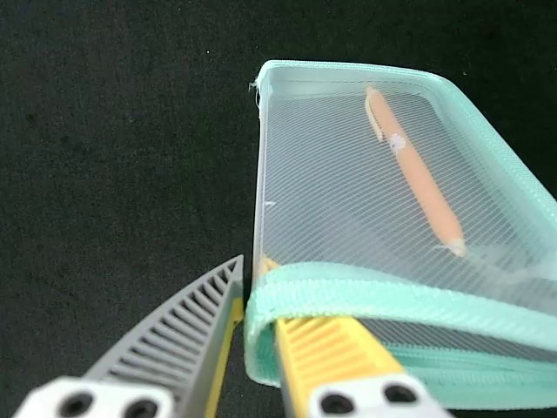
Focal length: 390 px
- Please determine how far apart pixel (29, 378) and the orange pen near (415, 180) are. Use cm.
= 30.2
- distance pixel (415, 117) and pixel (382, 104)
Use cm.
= 2.2
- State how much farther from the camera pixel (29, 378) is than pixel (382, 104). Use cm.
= 4.6
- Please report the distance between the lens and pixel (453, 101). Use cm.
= 23.9
